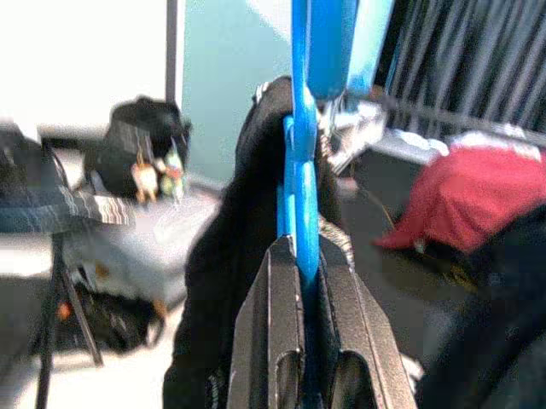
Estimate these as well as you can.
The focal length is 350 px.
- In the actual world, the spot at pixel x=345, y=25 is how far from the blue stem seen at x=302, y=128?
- 2.7 cm
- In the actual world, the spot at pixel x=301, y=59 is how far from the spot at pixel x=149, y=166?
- 104.0 cm
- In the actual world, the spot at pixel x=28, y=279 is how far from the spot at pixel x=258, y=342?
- 99.4 cm
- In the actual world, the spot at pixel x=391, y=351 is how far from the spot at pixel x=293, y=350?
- 1.8 cm
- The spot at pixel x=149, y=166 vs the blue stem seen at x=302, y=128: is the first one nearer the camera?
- no
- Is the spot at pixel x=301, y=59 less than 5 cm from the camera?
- no
